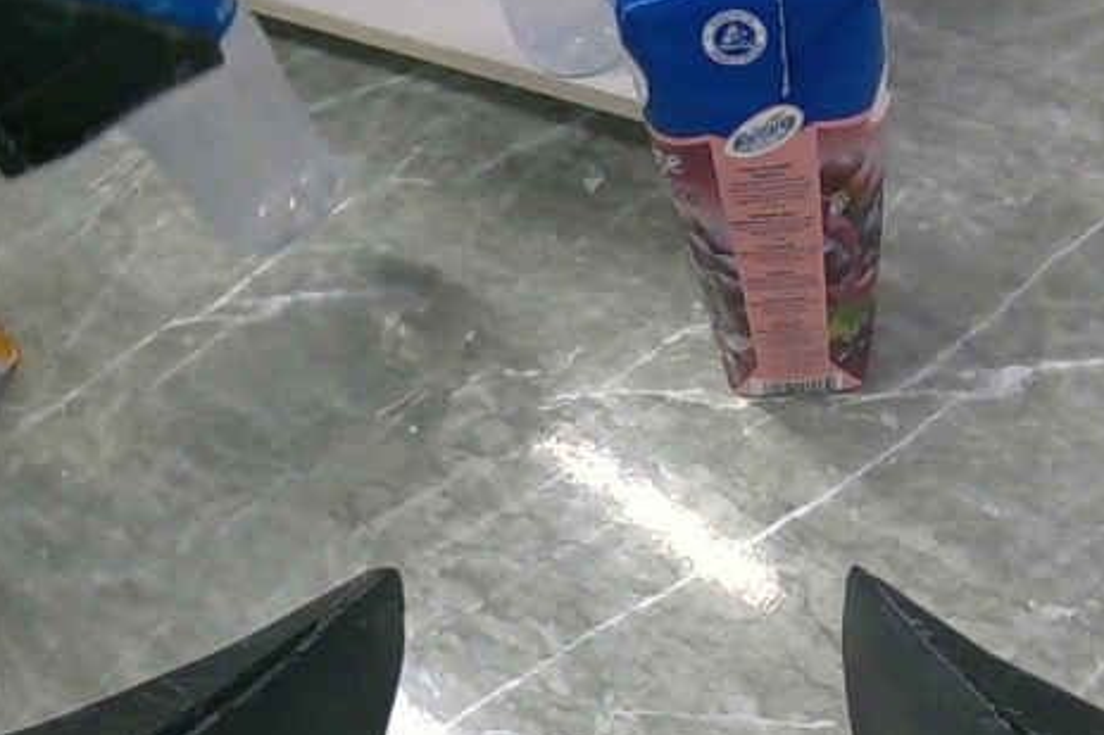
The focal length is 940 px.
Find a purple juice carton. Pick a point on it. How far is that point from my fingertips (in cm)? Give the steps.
Where the fingertips would meet: pixel (616, 594), depth ≈ 14.9 cm
Purple juice carton: pixel (753, 20), depth ≈ 22.8 cm
Ahead = object depth - fingertip depth = 22.8 - 14.9 = 7.9 cm
Right of the fingertips ≈ 3.0 cm
Down from the fingertips ≈ -13.1 cm
Straight-line distance = sqrt(ahead^2 + right^2 + down^2) = sqrt(7.9^2 + 3.0^2 + (-13.1)^2) = 15.6 cm
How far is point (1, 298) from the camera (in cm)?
56.6
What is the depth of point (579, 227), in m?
0.486
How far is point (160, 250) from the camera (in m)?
0.548
